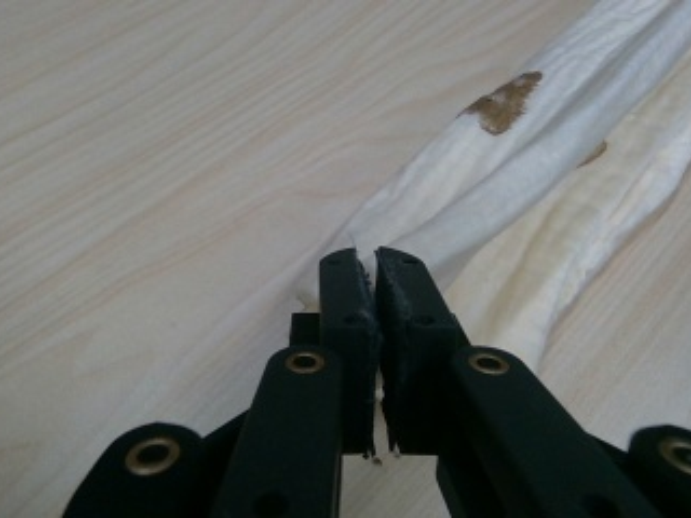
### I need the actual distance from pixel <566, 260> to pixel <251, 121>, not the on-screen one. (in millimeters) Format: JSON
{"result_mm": 142}

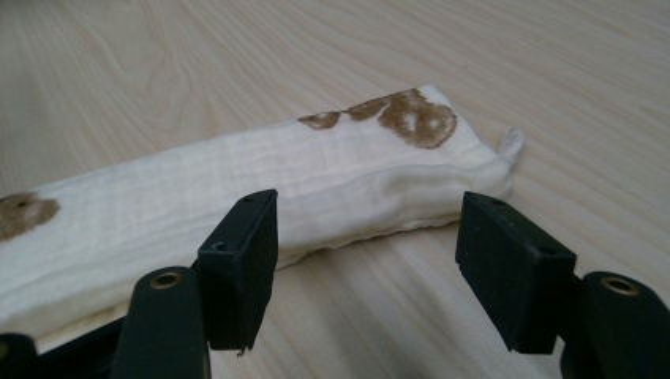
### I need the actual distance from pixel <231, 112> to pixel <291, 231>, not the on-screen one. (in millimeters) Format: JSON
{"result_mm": 87}

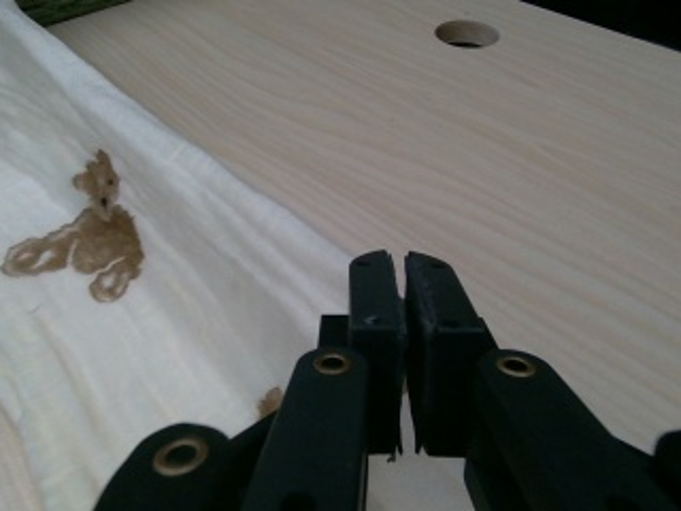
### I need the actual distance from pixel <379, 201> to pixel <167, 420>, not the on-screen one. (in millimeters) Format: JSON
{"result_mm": 138}

